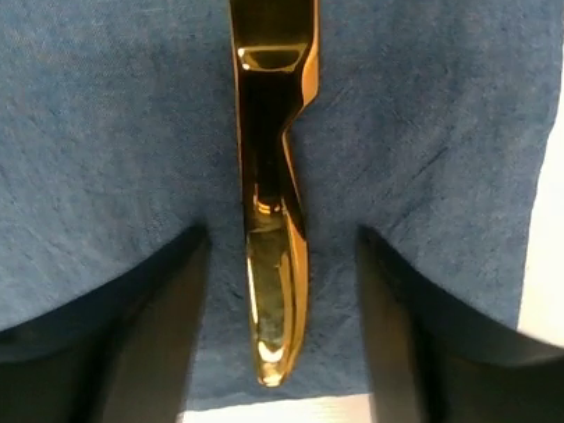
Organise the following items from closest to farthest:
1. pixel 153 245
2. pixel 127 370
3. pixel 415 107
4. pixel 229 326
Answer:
pixel 127 370
pixel 415 107
pixel 153 245
pixel 229 326

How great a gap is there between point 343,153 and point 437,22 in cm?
3.8

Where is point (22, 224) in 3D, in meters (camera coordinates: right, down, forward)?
(-0.068, 0.003, 0.146)

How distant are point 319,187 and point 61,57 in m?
0.067

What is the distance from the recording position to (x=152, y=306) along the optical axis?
0.099 meters

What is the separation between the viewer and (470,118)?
12.8cm

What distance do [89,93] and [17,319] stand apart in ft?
0.266

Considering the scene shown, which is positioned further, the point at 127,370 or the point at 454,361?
the point at 127,370

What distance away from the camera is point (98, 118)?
12.7 centimetres

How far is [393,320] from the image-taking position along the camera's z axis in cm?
9.4

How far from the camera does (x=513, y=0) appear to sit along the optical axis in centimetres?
11.2

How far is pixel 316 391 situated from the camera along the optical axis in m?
0.192

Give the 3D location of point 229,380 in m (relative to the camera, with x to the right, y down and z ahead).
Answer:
(-0.018, 0.057, 0.188)

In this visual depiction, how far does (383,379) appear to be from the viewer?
0.349 ft

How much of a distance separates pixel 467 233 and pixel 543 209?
0.85 inches

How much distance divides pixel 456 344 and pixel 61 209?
0.352 feet

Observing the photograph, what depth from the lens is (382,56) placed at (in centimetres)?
11.8

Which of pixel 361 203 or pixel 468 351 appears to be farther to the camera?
pixel 361 203

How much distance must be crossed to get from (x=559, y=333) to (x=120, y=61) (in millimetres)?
158

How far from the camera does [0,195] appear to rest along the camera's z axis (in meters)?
0.140

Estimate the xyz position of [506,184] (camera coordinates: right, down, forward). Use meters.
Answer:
(0.059, -0.007, 0.140)

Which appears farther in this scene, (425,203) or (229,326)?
(229,326)

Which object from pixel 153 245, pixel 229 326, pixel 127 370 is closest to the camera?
pixel 127 370
